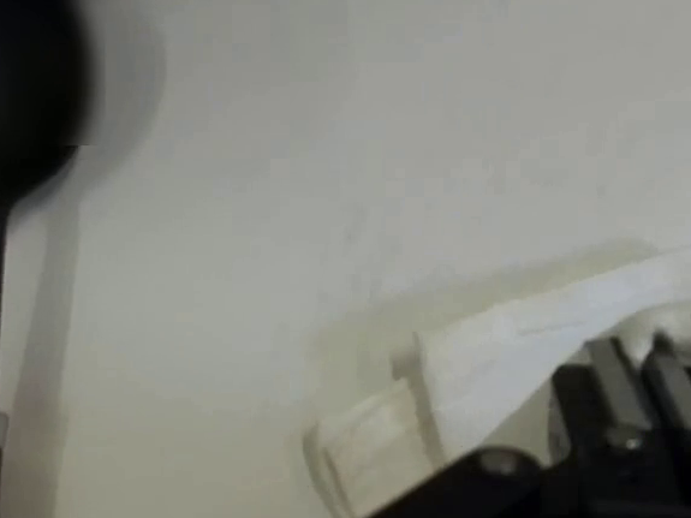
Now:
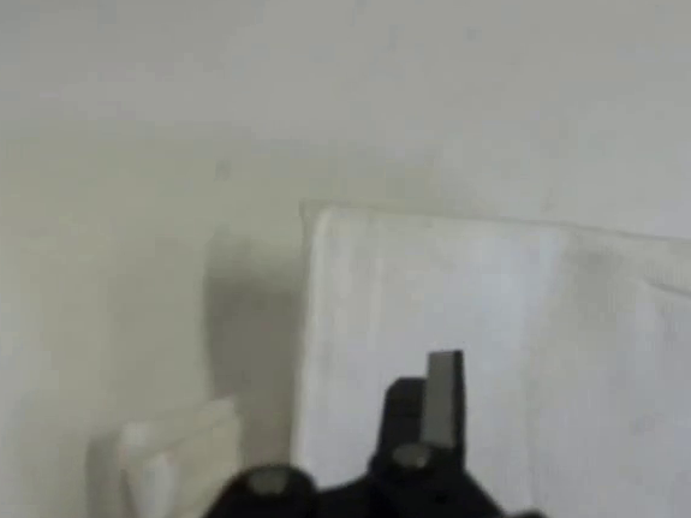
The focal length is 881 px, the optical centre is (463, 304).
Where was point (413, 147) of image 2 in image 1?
[482, 177]
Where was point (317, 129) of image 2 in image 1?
[409, 185]
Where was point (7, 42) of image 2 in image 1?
[196, 188]
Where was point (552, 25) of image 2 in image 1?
[577, 47]
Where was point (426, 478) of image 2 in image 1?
on the gripper
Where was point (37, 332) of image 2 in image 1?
[255, 371]
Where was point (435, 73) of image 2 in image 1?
[489, 116]
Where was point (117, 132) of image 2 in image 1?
[275, 228]
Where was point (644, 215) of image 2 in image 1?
[680, 177]
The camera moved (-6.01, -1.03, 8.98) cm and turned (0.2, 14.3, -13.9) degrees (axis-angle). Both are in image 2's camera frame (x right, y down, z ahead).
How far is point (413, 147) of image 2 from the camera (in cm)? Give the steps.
Match in image 1: (482, 177)
Lens distortion: small
With the camera's turn undone = (482, 177) rotated by (-0.2, -14.3, 13.9) degrees = (292, 159)
Shift in x = 292 - 413 = -121 px
Pixels from centre = 292 - 463 = -171 px
Depth = (focal length · move right - pixels from centre · move ahead) / shift = (881 · (-6.01) - (-171) · 8.98) / (-121) = (-5294.81 - (-1535.58)) / (-121) = -3759.23 / (-121) = 31.1 cm
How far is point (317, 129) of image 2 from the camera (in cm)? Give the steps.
Match in image 1: (409, 185)
Lens distortion: small
With the camera's turn undone = (409, 185) rotated by (-0.2, -14.3, 13.9) degrees = (214, 146)
Shift in x = 214 - 317 = -103 px
Pixels from centre = 214 - 463 = -249 px
Depth = (focal length · move right - pixels from centre · move ahead) / shift = (881 · (-6.01) - (-249) · 8.98) / (-103) = (-5294.81 - (-2236.02)) / (-103) = -3058.79 / (-103) = 29.7 cm
